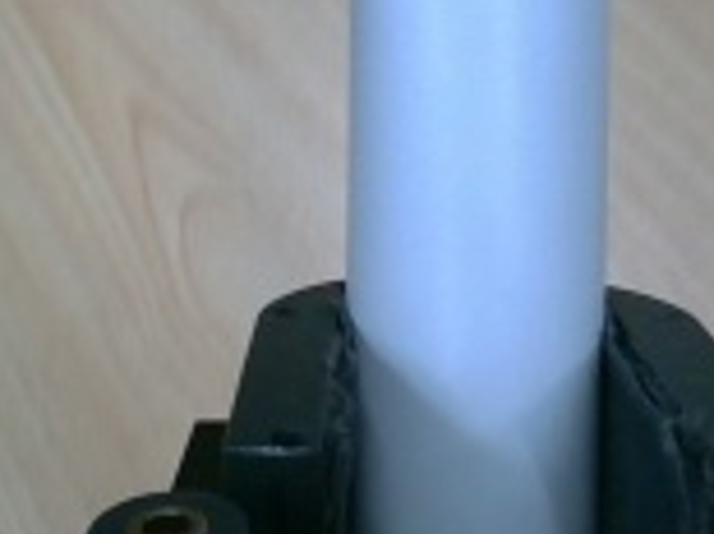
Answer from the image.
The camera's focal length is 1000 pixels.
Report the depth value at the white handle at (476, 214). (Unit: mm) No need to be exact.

About 87 mm.

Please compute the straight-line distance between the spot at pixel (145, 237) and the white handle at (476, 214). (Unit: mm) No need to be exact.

Close to 148 mm.

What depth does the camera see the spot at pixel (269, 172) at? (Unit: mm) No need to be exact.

The camera is 225 mm from the spot at pixel (269, 172).

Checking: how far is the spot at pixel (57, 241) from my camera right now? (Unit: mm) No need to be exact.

It's 226 mm away.

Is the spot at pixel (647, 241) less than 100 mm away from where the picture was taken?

no

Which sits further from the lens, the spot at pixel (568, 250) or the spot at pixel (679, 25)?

The spot at pixel (679, 25) is deeper.

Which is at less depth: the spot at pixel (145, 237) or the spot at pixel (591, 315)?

The spot at pixel (591, 315) is closer.

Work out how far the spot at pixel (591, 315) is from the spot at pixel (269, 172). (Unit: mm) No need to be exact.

roughly 142 mm

